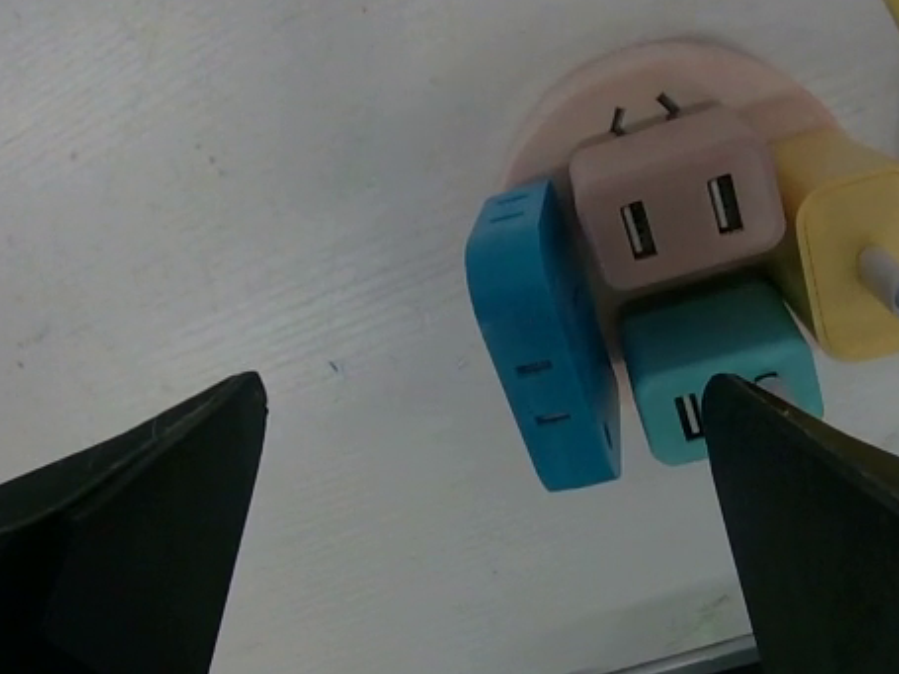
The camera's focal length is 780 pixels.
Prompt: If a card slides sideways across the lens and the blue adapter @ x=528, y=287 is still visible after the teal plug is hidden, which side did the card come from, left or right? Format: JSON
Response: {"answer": "right"}

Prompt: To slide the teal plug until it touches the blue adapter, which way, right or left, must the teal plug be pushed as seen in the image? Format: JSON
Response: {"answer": "left"}

